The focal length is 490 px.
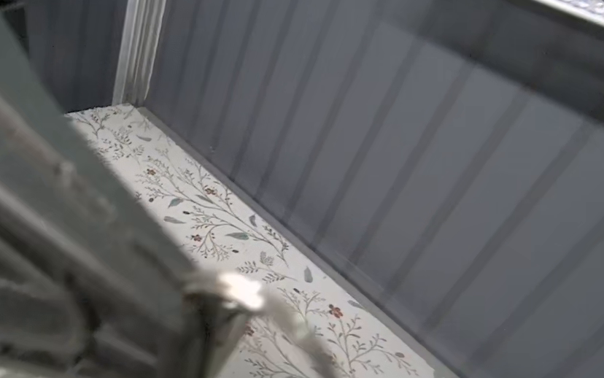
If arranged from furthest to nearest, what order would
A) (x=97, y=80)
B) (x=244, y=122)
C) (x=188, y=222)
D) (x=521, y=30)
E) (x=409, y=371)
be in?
(x=97, y=80), (x=244, y=122), (x=188, y=222), (x=409, y=371), (x=521, y=30)

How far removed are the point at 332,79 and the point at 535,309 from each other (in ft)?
1.056

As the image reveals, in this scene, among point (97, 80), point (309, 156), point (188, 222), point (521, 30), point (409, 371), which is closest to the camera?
point (521, 30)

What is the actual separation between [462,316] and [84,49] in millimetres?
654

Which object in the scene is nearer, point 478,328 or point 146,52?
point 478,328

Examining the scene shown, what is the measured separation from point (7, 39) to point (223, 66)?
0.737 m

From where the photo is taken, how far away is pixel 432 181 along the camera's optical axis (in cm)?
63.5

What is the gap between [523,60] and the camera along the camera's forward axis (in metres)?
0.563

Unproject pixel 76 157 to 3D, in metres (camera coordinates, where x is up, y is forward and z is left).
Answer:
(0.004, 0.056, 0.027)

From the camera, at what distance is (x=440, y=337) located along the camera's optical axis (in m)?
0.665

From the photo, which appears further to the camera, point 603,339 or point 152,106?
point 152,106

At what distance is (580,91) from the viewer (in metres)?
0.544

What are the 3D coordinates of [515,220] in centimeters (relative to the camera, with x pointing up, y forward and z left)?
(-3.3, 59.5, -19.8)

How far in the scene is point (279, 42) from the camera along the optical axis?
2.335 ft

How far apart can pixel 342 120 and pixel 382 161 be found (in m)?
0.071

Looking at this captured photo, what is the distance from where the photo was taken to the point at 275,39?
2.343 feet

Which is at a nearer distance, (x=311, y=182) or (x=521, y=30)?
(x=521, y=30)

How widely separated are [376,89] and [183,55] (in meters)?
0.344

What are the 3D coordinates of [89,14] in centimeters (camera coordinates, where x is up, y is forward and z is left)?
(26.7, 74.9, 33.7)

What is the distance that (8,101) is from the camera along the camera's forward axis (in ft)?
0.181

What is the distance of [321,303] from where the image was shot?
634 mm

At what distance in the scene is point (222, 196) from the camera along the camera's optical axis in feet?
2.400

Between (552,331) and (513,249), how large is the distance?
0.083 metres
